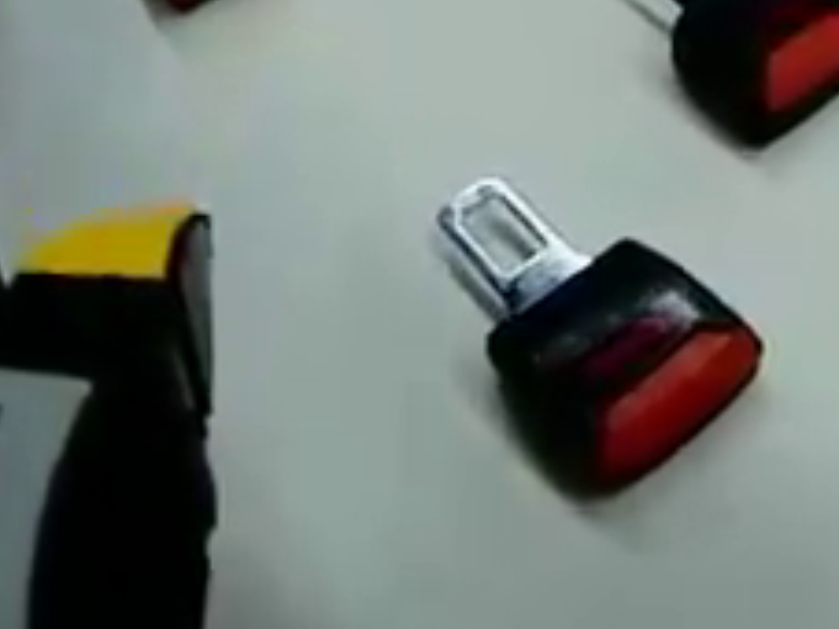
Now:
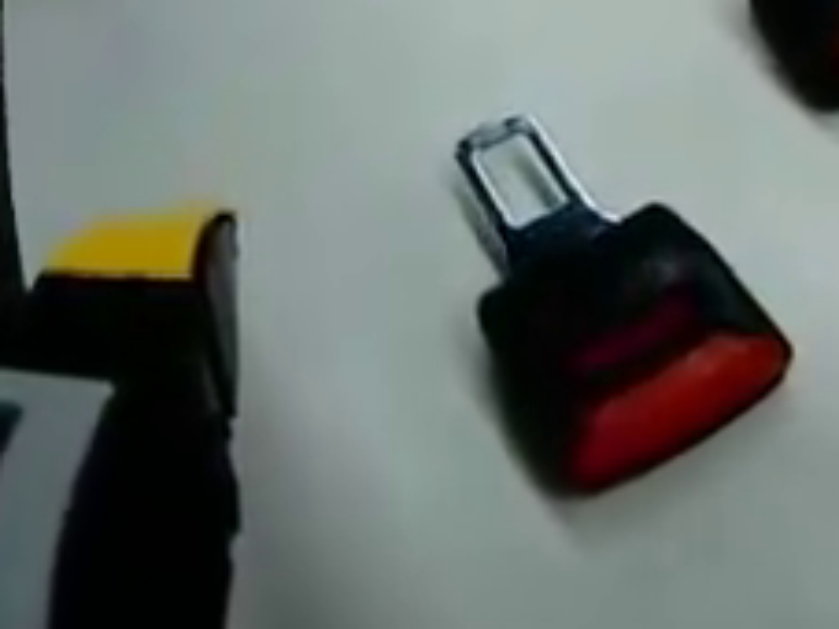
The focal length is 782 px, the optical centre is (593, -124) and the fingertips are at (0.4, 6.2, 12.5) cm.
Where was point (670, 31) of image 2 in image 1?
[603, 96]
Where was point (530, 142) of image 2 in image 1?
[503, 203]
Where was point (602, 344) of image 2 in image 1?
[603, 354]
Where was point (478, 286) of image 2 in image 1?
[479, 330]
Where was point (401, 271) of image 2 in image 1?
[403, 329]
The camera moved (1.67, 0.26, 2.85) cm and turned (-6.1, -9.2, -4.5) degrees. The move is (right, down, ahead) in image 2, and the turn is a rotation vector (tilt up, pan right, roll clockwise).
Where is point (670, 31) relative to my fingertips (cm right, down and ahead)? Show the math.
Match in image 1: (603, 96)
Lens distortion: small
With the camera's turn undone = (603, 96) rotated by (6.1, 9.2, 4.5) degrees = (714, 16)
Disparity in x = 714 - 670 = 44 px
Pixels from centre = 714 - 593 = 121 px
Depth = (focal length * move right - pixels from centre * move ahead) / disparity = (782 * 1.67 - 121 * 2.85) / 44 = (1305.94 - 344.85) / 44 = 961.09 / 44 = 21.8 cm
Right of the camera = (x - centre x) * depth / focal length = (670 - 593) * 21.8 / 782 = 2.1 cm
Down from the camera = (y - centre y) * depth / focal length = (31 - (-124)) * 21.8 / 782 = 4.3 cm
Offset = (right, down, depth) - fingertips = (2.1, 4.3, 21.8) - (0.4, 6.2, 12.5) = (1.7, -1.9, 9.3) cm
Would closing now pinch that exact spot? no
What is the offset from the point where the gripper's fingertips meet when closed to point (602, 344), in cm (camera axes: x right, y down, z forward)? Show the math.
Match in image 1: (603, 354)
Lens distortion: noticeable, but triangulation still works here
With the camera's turn undone = (603, 354) rotated by (6.1, 9.2, 4.5) degrees = (693, 255)
Disparity in x = 693 - 602 = 91 px
Pixels from centre = 693 - 593 = 100 px
Depth = (focal length * move right - pixels from centre * move ahead) / disparity = (782 * 1.67 - 100 * 2.85) / 91 = (1305.94 - 285) / 91 = 1020.94 / 91 = 11.2 cm
Right of the camera ≈ 0.1 cm
Down from the camera ≈ 7.7 cm
Offset = (right, down, depth) - fingertips = (0.1, 7.7, 11.2) - (0.4, 6.2, 12.5) = (-0.3, 1.5, -1.3) cm
Would closing now pinch that exact spot? maybe
